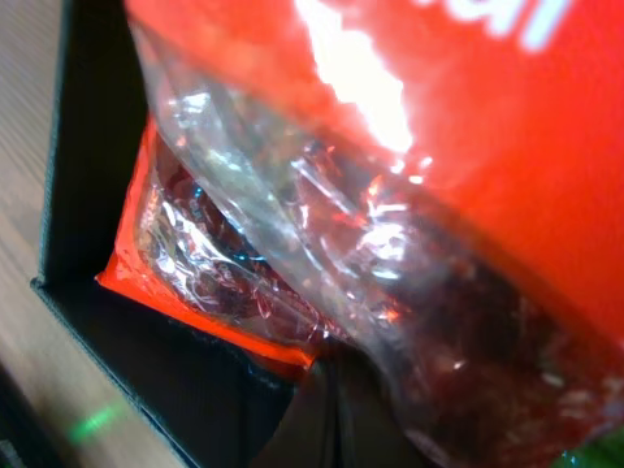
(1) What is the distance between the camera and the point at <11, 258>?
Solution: 31.8 cm
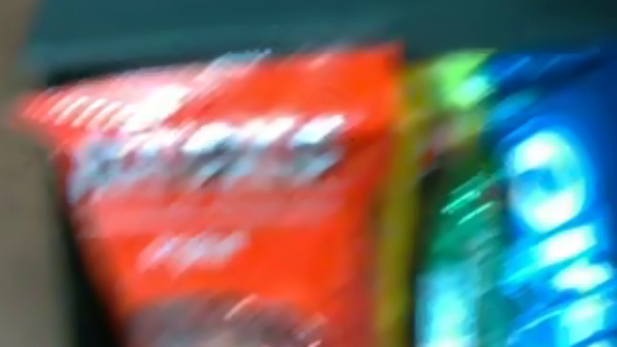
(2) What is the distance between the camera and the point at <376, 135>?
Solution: 19.0 cm
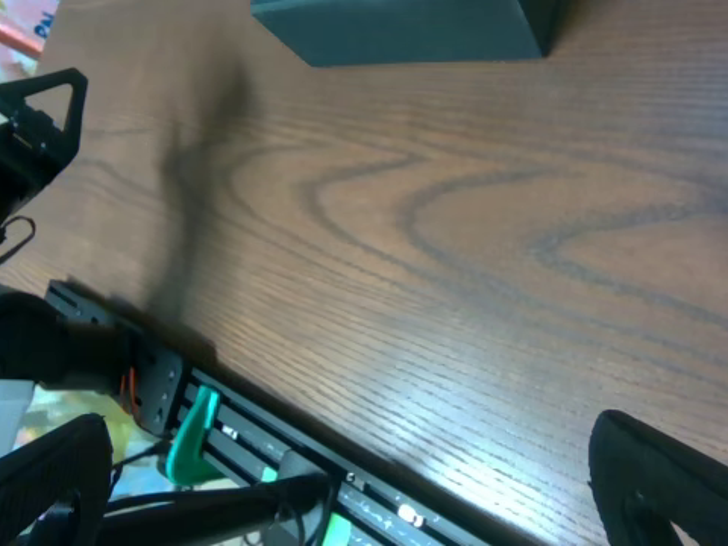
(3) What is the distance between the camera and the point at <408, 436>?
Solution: 31.2 cm
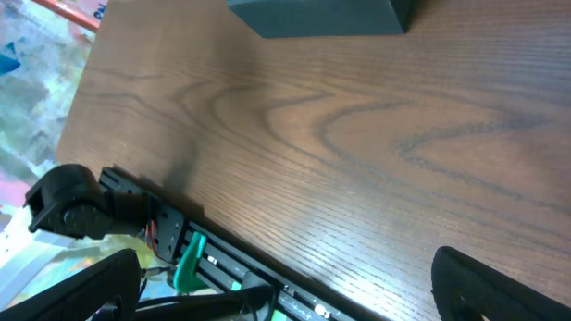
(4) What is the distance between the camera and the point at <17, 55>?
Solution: 90.6 cm
